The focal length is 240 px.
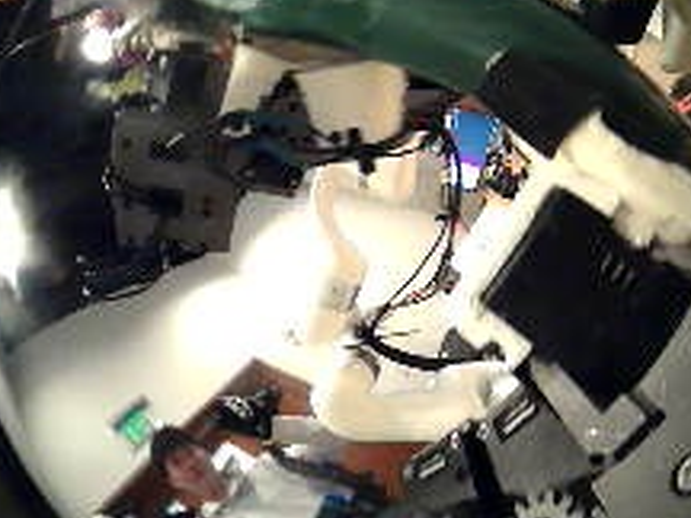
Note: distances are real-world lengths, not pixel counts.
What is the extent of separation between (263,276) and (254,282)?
0.110 metres

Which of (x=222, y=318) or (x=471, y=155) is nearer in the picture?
(x=471, y=155)

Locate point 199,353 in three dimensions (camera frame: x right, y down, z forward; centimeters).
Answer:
(-105.6, 67.2, 158.2)

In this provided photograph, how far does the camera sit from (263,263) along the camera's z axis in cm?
242.1

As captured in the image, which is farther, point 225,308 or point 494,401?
point 225,308

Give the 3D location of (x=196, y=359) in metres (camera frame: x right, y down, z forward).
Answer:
(-1.061, 0.704, 1.536)

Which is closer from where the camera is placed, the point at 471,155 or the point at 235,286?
the point at 471,155

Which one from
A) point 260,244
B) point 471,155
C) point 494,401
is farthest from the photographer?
point 260,244

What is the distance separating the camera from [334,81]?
102 mm

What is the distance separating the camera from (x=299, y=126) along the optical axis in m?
0.127

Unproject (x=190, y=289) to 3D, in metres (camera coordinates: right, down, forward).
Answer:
(-1.464, 0.303, 2.127)

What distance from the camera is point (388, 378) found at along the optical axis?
1.513m

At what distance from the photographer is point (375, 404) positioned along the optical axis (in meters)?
0.348

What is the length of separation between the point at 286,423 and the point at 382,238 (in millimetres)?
2074

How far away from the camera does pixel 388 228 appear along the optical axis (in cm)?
250.8

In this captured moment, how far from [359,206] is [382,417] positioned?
2553 millimetres

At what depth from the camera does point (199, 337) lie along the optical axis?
1.704m

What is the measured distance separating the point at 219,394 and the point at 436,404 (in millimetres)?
1531

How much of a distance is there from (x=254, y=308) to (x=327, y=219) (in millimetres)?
1909

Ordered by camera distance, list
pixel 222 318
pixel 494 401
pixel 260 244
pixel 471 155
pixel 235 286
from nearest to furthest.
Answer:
pixel 494 401 < pixel 471 155 < pixel 222 318 < pixel 235 286 < pixel 260 244

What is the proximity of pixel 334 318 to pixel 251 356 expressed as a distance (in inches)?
61.57

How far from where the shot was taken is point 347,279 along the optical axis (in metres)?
0.344

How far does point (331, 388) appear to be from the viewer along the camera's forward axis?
0.353 m
